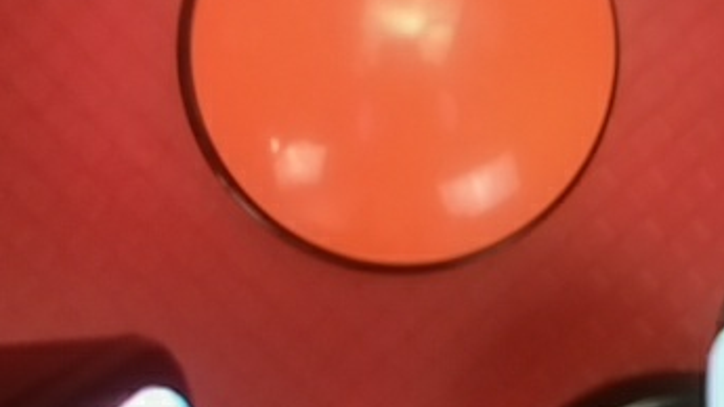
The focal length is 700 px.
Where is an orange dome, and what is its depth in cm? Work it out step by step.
Location: (403, 47)
Edges: (187, 49), (615, 49)
Size in the image = 615 − 187 = 428 px
Physical size ≈ 7.4 cm
Distance = focal length × physical size / size in the image = 700 × 7.4 / 428 = 12.1 cm
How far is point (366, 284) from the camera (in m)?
0.15
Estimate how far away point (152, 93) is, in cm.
14.7
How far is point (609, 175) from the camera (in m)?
0.16
